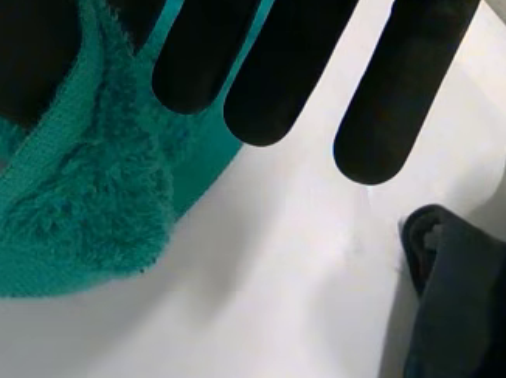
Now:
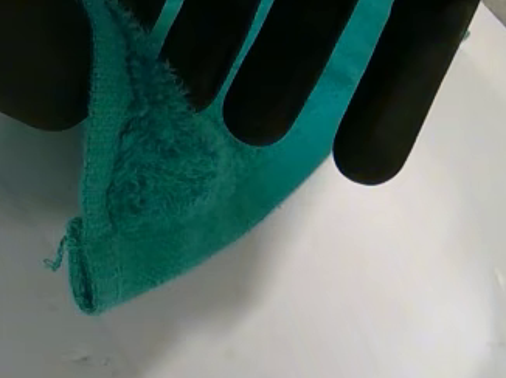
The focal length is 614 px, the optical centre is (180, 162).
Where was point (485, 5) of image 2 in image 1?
out of view
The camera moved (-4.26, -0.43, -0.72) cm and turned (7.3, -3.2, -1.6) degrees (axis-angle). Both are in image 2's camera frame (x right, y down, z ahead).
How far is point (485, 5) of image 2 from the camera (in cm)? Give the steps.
Match in image 1: out of view, so can't triangulate
Estimated depth ≈ 57.4 cm
